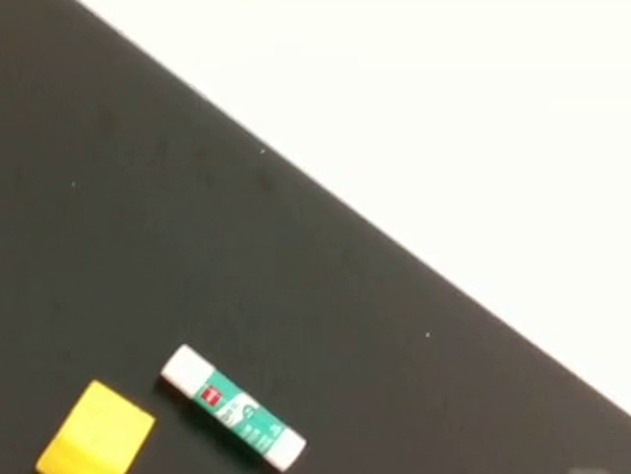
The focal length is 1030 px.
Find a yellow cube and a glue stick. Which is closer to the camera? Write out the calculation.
Yellow cube: pixel (101, 437), depth ≈ 47.0 cm
Glue stick: pixel (188, 372), depth ≈ 54.4 cm
Compare the depths: 47.0 < 54.4
Closer to the camera: yellow cube
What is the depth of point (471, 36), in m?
0.639
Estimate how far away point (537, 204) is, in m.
0.675
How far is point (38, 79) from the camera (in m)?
0.660
